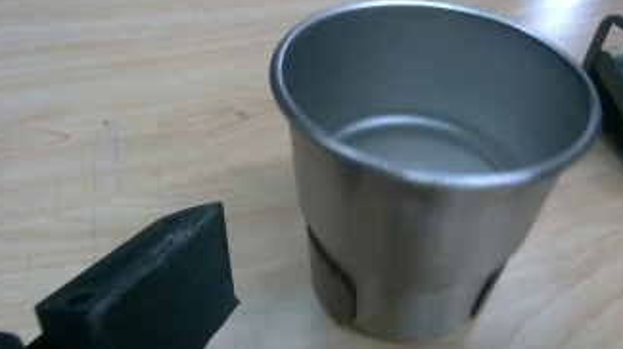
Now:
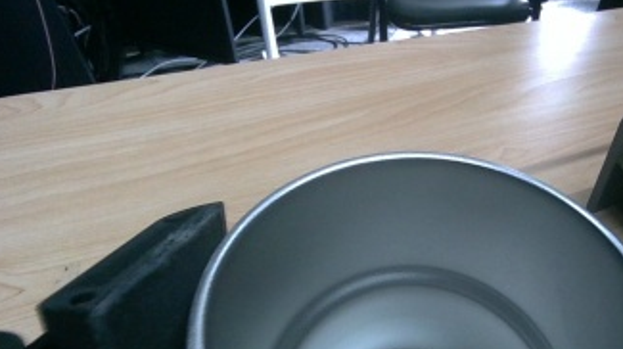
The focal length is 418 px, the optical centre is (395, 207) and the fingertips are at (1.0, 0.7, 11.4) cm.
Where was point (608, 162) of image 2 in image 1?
[586, 63]
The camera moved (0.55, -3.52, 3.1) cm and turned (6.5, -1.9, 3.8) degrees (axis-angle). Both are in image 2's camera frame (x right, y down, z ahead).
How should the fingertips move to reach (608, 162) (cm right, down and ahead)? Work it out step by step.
Match in image 1: (586, 63)
Lens distortion: small
Without the rotation = (586, 63) rotated by (-6.5, 1.9, -3.8) degrees = (588, 100)
Parallax in y = 100 - 162 = -62 px
Pixels from centre = 100 - 207 = -107 px
Depth = (focal length × move down - pixels from centre × move ahead) / parallax = (418 × (-3.52) - (-107) × 3.1) / (-62) = (-1471.36 - (-331.7)) / (-62) = -1139.66 / (-62) = 18.4 cm
Right of the camera = (x - centre x) × depth / focal length = (608 - 395) × 18.4 / 418 = 9.4 cm
Down from the camera = (y - centre y) × depth / focal length = (162 - 207) × 18.4 / 418 = -2.0 cm
Offset = (right, down, depth) - fingertips = (9.4, -2.0, 18.4) - (1.0, 0.7, 11.4) = (8.4, -2.7, 7.0) cm
Between the fingers? no
